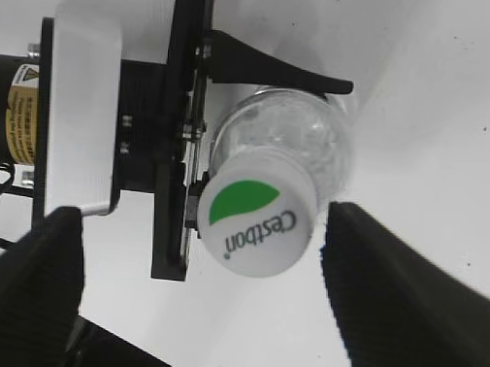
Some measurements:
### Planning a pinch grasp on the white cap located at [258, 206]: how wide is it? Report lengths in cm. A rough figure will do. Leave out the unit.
3

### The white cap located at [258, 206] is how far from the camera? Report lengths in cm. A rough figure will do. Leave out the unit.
12

